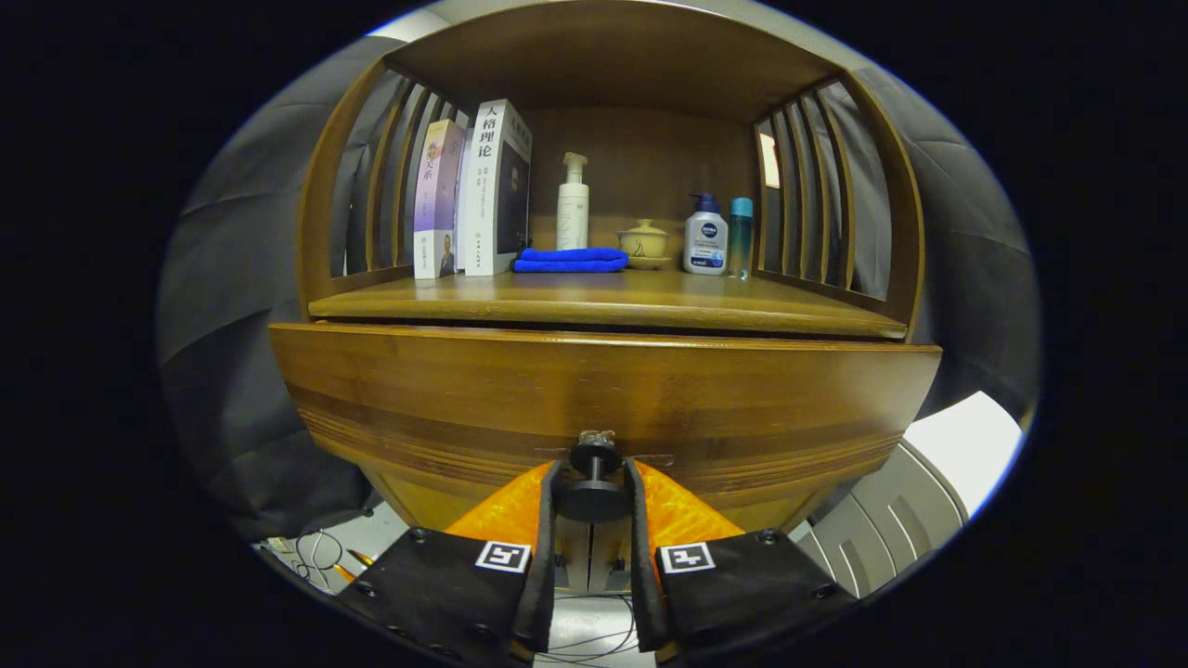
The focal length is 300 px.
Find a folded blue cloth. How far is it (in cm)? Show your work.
Location: (570, 261)
Endpoints: (516, 260), (628, 260)
Size in the image = 628 - 516 = 112 px
True size ~ 13.3 cm
Depth = focal length * true size / size in the image = 300 * 13.3 / 112 = 35.6 cm
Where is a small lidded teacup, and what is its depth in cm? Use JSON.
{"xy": [643, 239], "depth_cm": 39.0}
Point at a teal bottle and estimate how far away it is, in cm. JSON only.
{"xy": [741, 237], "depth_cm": 38.7}
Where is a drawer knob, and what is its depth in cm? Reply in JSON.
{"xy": [592, 498], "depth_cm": 11.4}
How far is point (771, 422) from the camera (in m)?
0.160
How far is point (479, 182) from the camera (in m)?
0.272
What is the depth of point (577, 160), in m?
0.347
